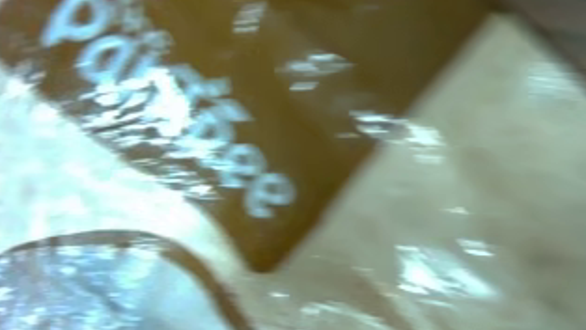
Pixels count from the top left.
Seen from the camera, pixel (286, 58) lies at a depth of 10.4 cm.
The difference in camera distance, pixel (60, 150) minus pixel (282, 110), is 2.2 cm.
From the viewpoint of this photo, pixel (249, 288) is 11.9 cm away.
Pixel (103, 271) has a depth from the camera of 13.2 cm.
